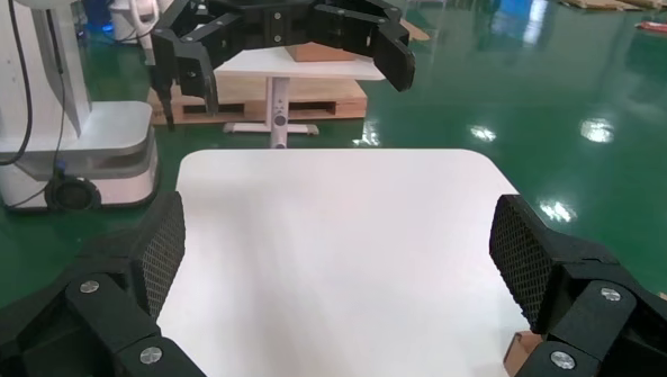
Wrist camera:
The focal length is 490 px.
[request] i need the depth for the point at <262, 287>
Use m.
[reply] Depth: 0.649 m.
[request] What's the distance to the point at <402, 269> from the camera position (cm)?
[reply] Its depth is about 67.7 cm.
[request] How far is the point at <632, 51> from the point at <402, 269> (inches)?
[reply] Close to 156.2 in.
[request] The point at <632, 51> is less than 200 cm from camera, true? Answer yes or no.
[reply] no
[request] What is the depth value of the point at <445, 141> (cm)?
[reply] It's 260.1 cm away.
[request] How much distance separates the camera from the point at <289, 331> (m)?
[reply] Looks like 0.593 m.
